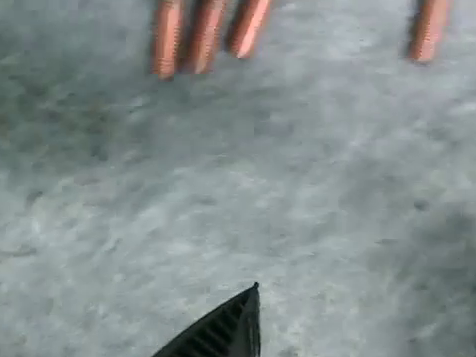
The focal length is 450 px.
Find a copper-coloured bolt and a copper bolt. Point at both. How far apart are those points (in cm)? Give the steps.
Copper-coloured bolt: at (169, 13), depth ≈ 17.3 cm
Copper bolt: at (433, 13), depth ≈ 19.5 cm
Difference across the image ≈ 10.8 cm
Depth difference = 19.5 − 17.3 = 2.2 cm
Straight-line distance = √(difference across the image² + depth difference²) = √(10.8² + 2.2²) = 11.0 cm
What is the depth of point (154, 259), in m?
0.19
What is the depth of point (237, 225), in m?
0.19
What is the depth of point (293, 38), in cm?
18.8
